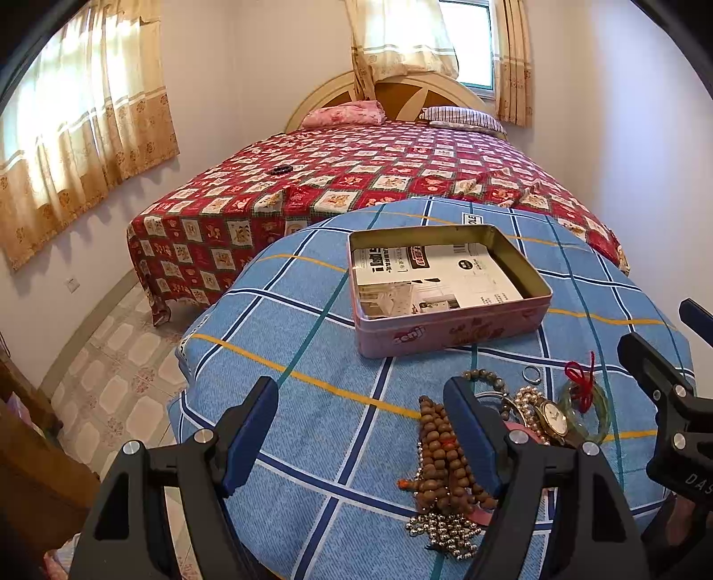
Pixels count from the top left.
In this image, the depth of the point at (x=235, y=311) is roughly 28.1 cm.
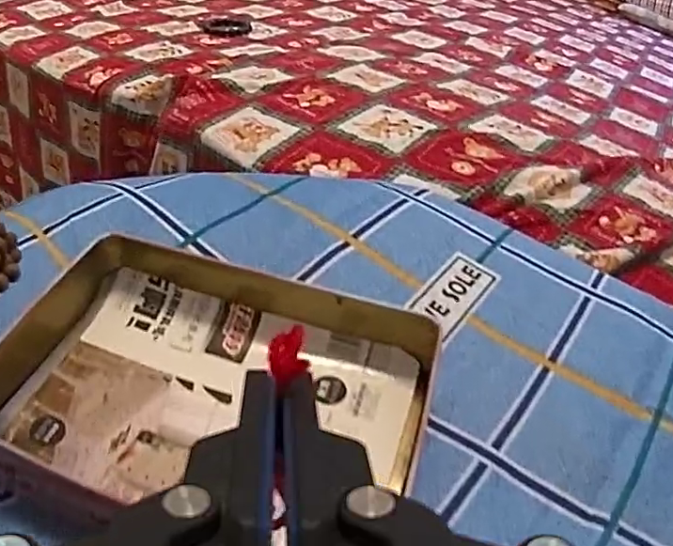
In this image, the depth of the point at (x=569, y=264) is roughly 39.9 cm.
